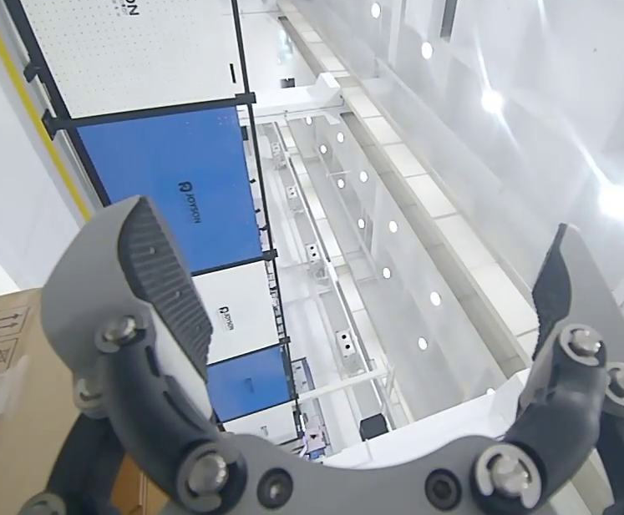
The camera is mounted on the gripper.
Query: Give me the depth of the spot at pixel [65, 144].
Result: 246.7 centimeters or so.
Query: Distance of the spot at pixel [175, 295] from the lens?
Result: That's 10.5 centimeters.
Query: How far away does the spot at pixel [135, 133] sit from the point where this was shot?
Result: Maybe 250.5 centimeters.
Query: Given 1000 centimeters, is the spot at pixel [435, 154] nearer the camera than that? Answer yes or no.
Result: Yes
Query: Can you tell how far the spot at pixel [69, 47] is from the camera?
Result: Around 207.6 centimeters.
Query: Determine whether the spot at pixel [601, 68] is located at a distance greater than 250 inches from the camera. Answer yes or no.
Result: No
